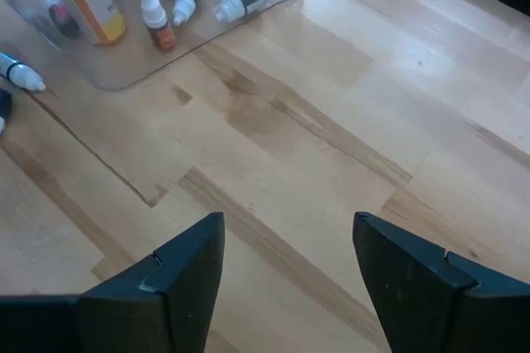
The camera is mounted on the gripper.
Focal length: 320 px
end effector lateral offset to the bottle at 8,68 = Left by 22 centimetres.
Wrist image vertical direction from the gripper axis for the bottle at 8,68 = Up.
